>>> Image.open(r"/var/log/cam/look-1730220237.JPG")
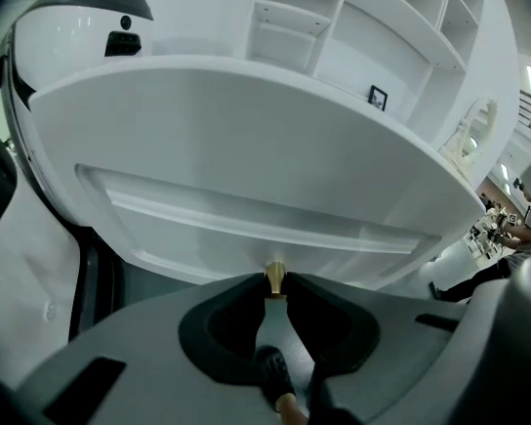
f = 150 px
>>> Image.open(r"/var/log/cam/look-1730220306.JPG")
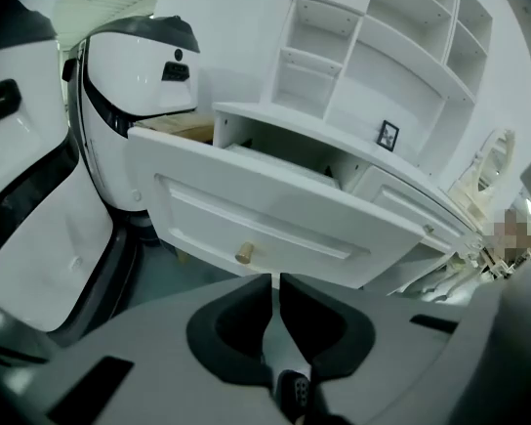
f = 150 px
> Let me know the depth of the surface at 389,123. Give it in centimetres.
62.0cm
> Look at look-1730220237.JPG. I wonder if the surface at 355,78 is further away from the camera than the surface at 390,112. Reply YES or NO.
NO
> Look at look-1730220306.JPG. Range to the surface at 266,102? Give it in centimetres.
59.0cm
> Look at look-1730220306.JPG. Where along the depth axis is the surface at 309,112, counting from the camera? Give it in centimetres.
71.4cm
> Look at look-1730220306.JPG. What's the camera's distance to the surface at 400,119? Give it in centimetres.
58.1cm
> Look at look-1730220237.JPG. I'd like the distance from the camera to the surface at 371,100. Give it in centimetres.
57.4cm
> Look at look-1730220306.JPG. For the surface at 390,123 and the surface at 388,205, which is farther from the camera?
the surface at 390,123
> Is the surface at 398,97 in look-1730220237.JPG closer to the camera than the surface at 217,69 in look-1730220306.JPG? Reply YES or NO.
YES
